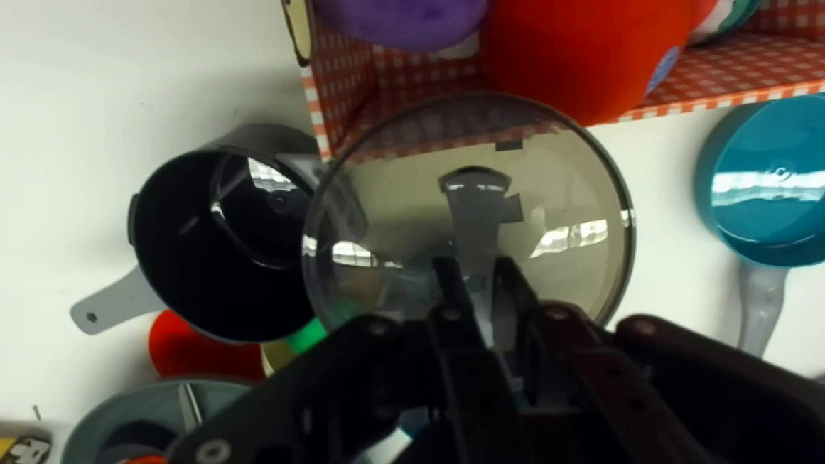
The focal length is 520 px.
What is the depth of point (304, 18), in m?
0.209
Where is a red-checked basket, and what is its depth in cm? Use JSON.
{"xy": [720, 101], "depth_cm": 23.0}
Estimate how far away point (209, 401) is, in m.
0.396
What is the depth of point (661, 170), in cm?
33.8
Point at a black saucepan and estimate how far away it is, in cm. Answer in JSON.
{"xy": [195, 253], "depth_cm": 31.9}
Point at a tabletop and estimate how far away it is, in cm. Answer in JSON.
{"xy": [60, 96], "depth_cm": 33.7}
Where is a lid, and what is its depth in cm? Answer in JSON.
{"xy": [415, 203], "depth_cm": 17.5}
